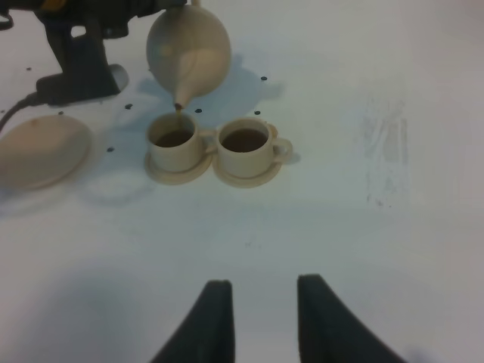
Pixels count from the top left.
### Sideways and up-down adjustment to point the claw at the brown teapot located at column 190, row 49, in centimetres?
Left: 4.6 cm and up: 3.1 cm.

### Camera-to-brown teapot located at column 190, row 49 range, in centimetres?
Roughly 39.0 cm.

